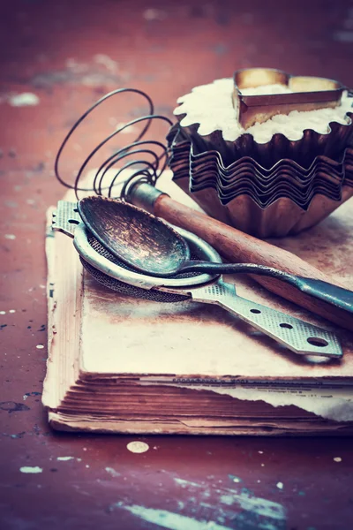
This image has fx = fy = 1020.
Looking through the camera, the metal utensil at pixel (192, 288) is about 48 cm away.
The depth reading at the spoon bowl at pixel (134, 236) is 51 cm.
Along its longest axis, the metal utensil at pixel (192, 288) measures 15 cm.
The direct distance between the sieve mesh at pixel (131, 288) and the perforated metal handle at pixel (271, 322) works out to 7 cm.
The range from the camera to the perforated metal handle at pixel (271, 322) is 46 cm.
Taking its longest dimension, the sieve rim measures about 7 cm.
